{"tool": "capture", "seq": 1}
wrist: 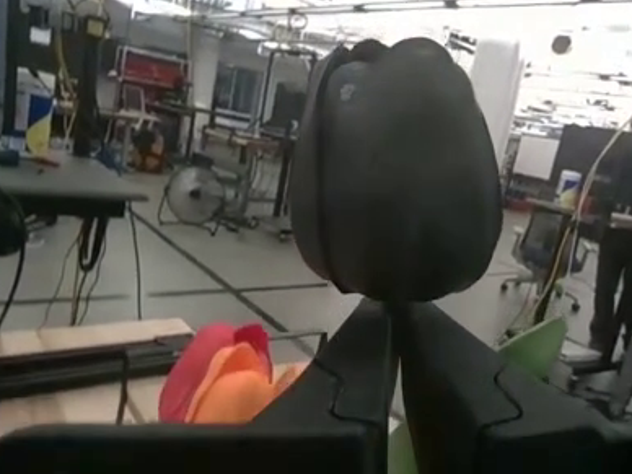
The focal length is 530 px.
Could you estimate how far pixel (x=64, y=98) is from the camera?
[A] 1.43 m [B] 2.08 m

A

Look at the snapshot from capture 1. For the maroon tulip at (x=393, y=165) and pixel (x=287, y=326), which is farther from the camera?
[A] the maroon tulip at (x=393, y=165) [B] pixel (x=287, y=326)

B

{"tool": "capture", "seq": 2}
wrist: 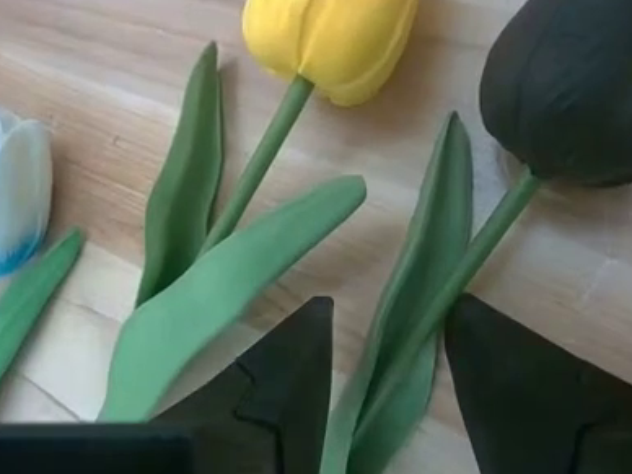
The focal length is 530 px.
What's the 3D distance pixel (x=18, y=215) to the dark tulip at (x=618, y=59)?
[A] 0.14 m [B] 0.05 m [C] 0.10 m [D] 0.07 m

A

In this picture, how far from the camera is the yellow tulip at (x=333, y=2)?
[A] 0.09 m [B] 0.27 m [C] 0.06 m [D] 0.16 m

A

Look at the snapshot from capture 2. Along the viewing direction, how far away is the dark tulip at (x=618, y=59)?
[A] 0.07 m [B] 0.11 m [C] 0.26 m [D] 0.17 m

A

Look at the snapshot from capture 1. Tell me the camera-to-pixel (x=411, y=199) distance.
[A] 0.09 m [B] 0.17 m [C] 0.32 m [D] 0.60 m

A

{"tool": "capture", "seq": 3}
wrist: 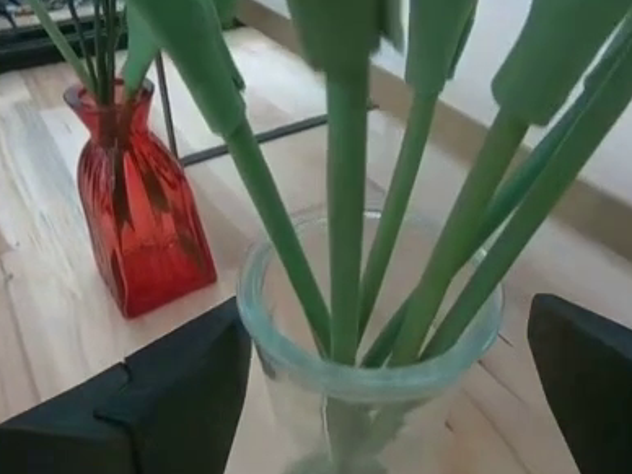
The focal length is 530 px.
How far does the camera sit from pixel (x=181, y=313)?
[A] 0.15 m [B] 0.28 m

B

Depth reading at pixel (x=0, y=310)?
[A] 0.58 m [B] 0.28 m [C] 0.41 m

B

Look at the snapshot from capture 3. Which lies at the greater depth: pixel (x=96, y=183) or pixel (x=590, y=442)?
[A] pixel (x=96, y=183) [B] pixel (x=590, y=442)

A

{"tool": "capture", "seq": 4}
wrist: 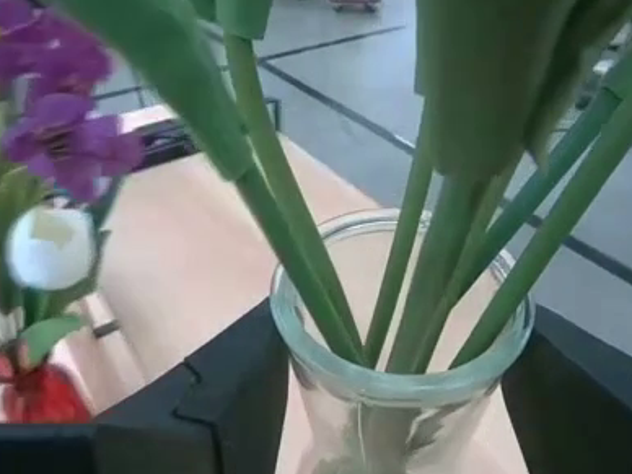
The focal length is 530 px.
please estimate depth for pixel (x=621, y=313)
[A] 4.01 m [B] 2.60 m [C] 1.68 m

C

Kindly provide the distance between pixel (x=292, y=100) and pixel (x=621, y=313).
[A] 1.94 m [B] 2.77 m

A

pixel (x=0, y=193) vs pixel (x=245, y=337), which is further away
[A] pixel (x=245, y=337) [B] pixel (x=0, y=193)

B

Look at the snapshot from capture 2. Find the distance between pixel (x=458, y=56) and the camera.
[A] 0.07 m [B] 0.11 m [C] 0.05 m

B

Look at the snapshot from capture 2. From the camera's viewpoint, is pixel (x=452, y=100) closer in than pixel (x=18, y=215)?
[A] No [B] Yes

B

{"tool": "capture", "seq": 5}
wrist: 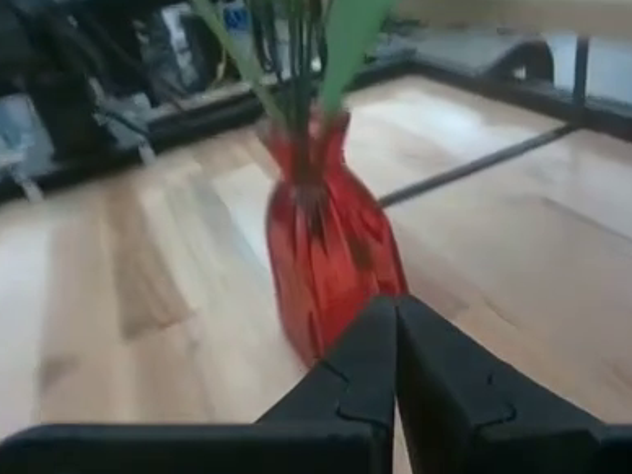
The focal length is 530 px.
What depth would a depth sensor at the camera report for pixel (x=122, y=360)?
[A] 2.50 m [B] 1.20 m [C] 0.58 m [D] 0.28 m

D

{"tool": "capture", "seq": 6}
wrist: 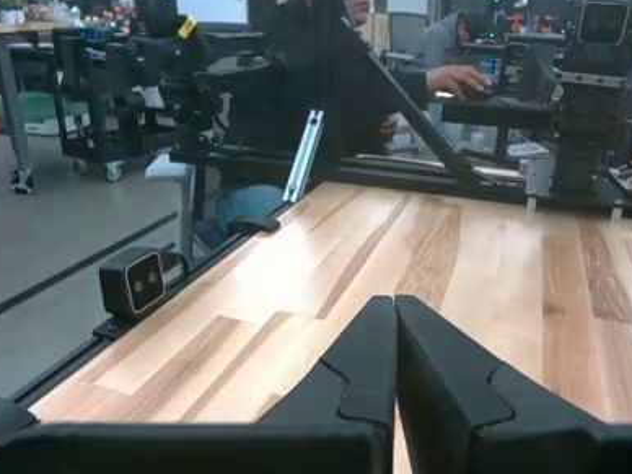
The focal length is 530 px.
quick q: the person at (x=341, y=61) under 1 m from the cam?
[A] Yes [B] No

A

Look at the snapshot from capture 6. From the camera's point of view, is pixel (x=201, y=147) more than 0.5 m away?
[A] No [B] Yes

B

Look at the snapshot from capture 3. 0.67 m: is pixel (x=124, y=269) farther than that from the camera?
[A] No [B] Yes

A

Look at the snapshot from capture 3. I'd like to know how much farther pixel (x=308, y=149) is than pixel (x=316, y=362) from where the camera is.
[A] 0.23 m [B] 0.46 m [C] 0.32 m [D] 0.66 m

C

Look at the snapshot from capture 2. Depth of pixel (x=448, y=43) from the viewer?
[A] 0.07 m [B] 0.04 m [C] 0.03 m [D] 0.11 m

D

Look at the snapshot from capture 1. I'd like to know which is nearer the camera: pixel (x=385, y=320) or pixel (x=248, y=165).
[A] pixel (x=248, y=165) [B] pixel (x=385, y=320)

B

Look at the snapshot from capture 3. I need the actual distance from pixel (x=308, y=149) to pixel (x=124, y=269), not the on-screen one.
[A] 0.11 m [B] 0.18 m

B

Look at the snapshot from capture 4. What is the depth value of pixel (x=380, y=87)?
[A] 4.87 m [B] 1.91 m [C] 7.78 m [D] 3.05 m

D

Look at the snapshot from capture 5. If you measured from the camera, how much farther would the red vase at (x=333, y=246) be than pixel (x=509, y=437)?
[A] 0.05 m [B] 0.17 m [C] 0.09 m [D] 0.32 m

B

